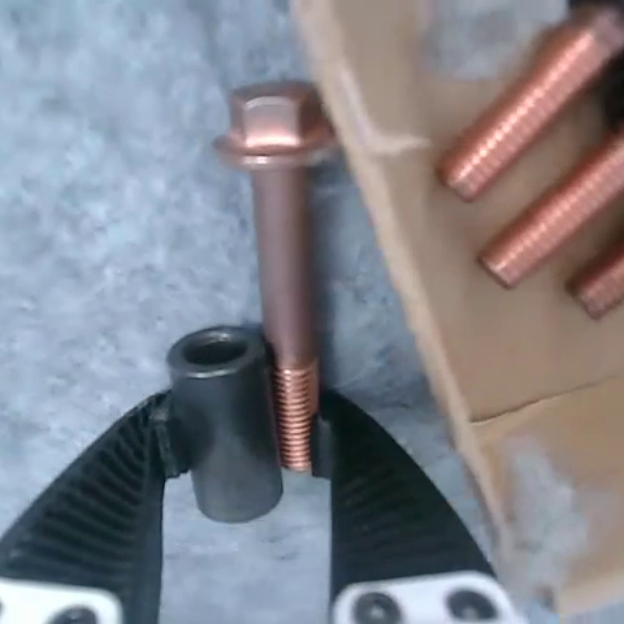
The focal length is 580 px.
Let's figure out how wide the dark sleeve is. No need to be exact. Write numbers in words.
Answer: Two centimetres.
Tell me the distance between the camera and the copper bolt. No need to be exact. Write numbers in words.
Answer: Ten centimetres.
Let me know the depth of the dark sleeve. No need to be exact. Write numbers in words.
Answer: Ten centimetres.
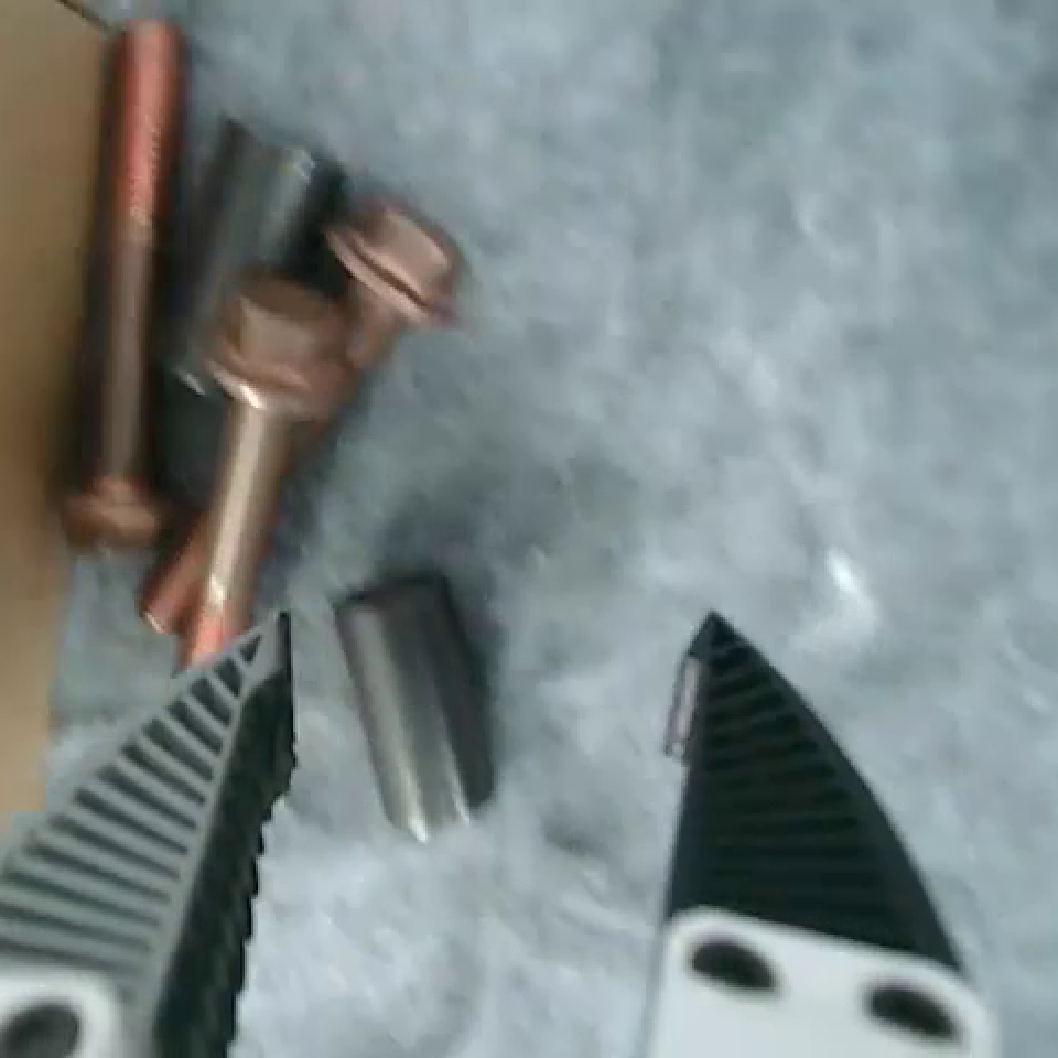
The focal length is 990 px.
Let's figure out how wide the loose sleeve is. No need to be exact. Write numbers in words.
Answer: Two centimetres.
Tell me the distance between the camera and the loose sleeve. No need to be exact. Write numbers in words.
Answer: Fifteen centimetres.
